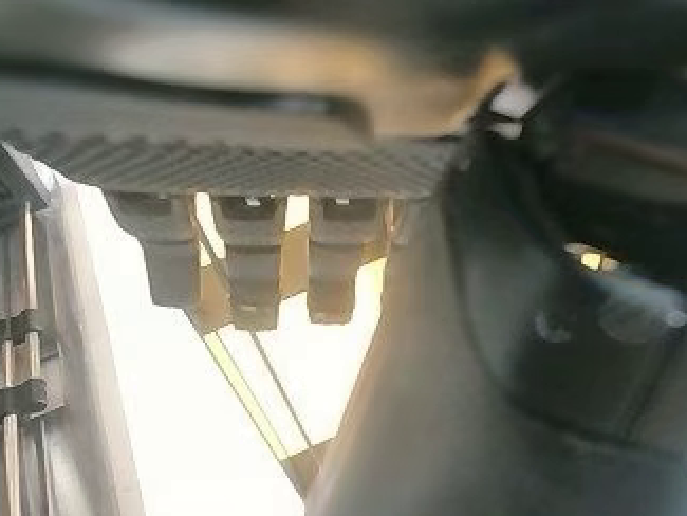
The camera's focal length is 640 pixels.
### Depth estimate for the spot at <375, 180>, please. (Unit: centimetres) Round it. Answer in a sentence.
The camera is 7 centimeters from the spot at <375, 180>.

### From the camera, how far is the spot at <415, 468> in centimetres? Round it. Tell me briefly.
Roughly 6 centimeters.

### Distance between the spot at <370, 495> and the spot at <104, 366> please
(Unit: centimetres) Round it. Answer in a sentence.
It's about 33 centimeters.

